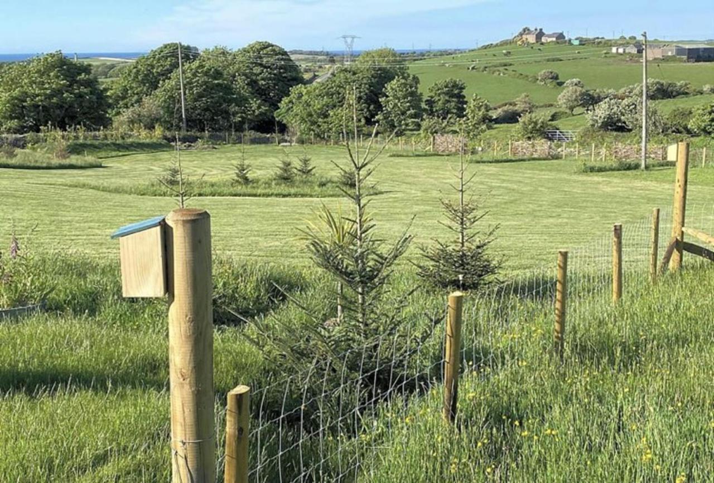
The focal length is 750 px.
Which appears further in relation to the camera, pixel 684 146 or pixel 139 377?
pixel 684 146

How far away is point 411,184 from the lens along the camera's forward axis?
107ft

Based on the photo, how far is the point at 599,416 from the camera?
4.26 metres

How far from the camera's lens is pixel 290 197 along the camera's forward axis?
2667 cm

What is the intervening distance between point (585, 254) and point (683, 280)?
15.0ft

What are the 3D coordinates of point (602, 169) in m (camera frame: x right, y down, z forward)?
(12.46, -3.69, 38.38)

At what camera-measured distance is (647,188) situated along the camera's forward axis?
31.1 metres

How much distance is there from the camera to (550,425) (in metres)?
4.20

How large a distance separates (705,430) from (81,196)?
24.2 meters

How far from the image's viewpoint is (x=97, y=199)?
24844mm

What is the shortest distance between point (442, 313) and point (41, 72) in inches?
2652

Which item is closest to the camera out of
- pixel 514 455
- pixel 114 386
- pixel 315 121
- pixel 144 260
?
pixel 144 260

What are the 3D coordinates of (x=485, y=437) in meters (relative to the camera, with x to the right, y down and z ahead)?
(0.69, 1.05, 4.05)

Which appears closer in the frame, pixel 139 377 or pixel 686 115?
pixel 139 377

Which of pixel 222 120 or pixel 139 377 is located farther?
pixel 222 120

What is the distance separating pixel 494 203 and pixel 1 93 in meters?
53.8

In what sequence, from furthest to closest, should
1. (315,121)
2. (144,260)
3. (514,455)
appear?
1. (315,121)
2. (514,455)
3. (144,260)

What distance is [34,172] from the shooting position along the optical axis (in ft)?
113

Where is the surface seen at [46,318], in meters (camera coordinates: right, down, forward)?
(-3.03, 0.76, 7.35)

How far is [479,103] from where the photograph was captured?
6372 cm

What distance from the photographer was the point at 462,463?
3.79 metres

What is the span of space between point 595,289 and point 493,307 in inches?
62.1

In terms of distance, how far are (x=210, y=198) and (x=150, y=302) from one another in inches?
705
